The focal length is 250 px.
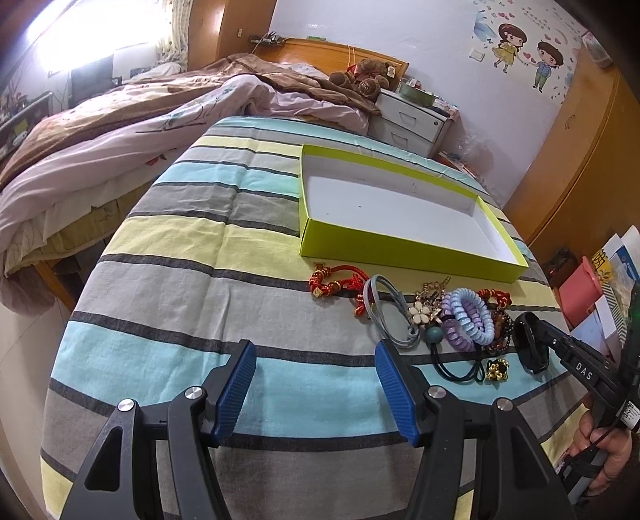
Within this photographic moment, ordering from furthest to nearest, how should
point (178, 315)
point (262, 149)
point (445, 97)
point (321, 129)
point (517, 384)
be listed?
point (445, 97) > point (321, 129) > point (262, 149) > point (517, 384) > point (178, 315)

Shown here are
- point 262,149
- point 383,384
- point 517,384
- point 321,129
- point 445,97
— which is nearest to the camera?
point 383,384

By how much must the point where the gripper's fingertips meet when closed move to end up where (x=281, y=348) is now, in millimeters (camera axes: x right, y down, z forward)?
(-20, 4, 5)

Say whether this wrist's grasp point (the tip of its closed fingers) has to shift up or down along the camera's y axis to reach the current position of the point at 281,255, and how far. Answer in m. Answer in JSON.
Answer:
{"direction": "up", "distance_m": 0.053}

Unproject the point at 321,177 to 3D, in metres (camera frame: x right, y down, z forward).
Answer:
(0.005, -0.119, 0.266)

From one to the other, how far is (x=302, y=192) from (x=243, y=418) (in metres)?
0.163

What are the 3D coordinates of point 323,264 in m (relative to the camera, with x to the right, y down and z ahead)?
(0.004, -0.012, 0.182)

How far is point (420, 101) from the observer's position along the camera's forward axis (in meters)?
0.942

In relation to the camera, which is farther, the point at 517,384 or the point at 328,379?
the point at 517,384

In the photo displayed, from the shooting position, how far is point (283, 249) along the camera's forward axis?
181 mm

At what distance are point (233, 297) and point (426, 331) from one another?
134 mm

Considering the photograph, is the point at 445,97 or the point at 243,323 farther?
the point at 445,97

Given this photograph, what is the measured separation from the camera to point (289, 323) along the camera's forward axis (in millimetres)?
147

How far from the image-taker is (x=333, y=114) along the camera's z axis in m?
0.911

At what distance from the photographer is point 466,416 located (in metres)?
0.064

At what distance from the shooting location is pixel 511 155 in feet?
3.568

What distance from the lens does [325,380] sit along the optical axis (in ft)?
0.423

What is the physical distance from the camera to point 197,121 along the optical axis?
47.5cm

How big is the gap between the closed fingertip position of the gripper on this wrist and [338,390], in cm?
2.9

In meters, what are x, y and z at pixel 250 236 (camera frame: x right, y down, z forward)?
(-0.051, -0.033, 0.181)

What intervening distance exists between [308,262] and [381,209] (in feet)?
0.389

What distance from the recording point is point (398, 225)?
9.45 inches

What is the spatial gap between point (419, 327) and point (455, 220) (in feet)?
0.669

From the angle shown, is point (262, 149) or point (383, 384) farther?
point (262, 149)

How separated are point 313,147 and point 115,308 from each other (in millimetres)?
250

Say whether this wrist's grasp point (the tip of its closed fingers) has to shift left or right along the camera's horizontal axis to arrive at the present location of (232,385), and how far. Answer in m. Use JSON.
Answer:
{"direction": "left", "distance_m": 0.032}

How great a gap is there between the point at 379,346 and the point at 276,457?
0.248 ft
